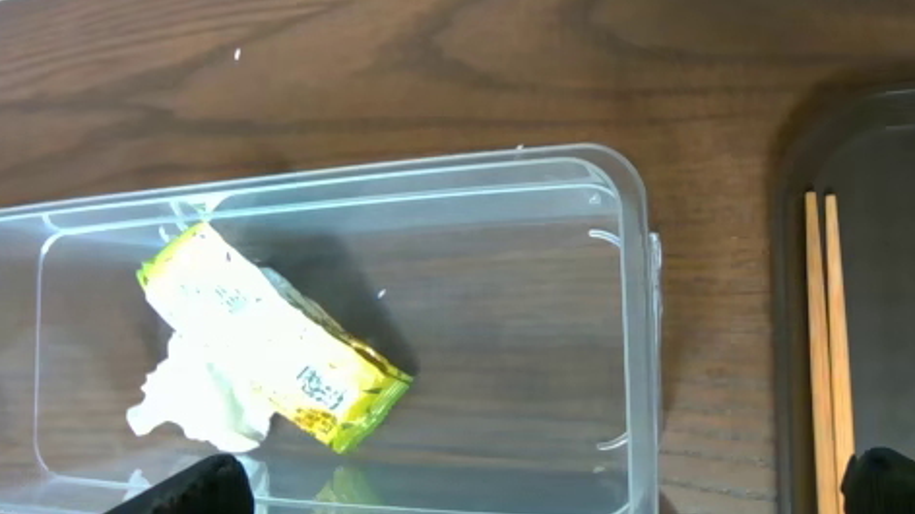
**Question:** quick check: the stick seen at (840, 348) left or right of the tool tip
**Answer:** Right

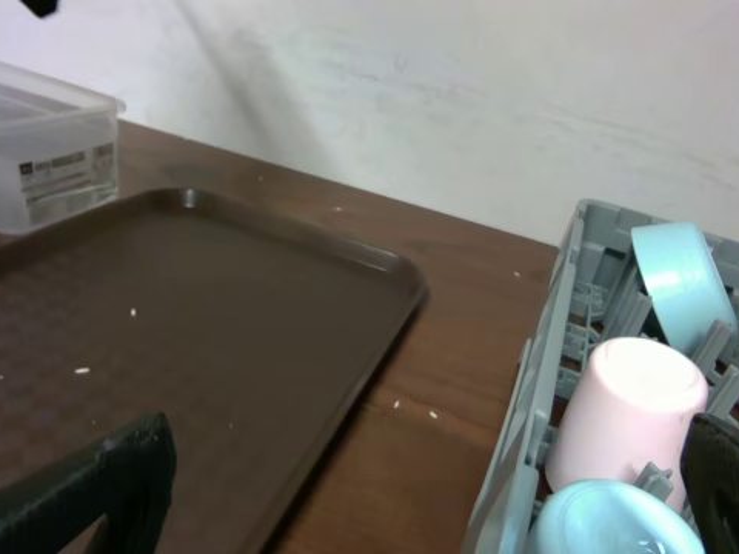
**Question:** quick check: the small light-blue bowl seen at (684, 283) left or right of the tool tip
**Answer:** Right

